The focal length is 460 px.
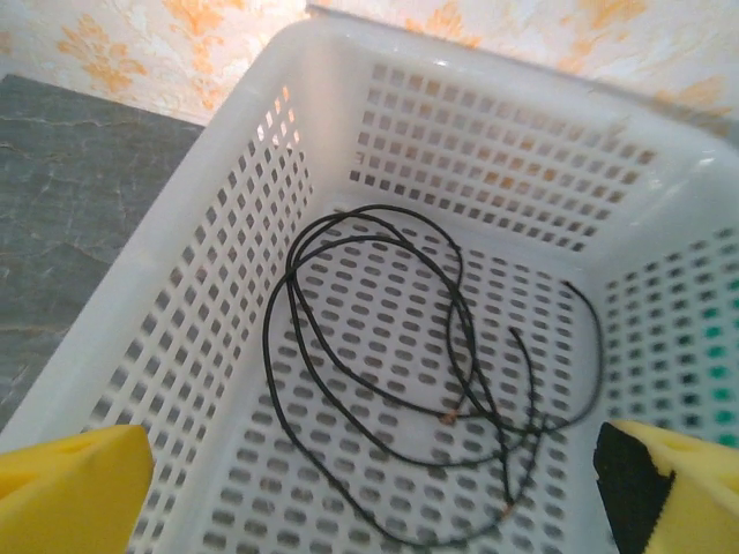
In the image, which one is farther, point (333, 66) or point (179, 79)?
point (179, 79)

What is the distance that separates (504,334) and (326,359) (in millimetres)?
110

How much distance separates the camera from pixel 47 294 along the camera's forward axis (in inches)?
9.92

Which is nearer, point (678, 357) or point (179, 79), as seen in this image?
point (678, 357)

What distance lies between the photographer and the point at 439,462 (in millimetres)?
235

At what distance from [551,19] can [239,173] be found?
0.570 feet

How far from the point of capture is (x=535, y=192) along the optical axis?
280 mm

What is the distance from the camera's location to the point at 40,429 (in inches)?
5.06

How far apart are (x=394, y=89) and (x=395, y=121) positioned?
0.020 meters

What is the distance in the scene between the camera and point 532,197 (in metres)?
0.283

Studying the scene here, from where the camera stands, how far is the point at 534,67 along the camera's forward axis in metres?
0.248

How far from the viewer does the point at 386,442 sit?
9.26 inches

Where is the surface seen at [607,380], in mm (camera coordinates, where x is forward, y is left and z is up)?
(259, -140, -59)

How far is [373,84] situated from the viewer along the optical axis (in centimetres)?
25.6

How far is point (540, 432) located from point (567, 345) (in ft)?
0.197

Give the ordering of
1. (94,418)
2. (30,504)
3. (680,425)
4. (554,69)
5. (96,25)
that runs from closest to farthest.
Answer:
(30,504), (94,418), (680,425), (554,69), (96,25)

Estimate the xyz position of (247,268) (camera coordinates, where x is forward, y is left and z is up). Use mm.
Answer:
(228, 58, 5)

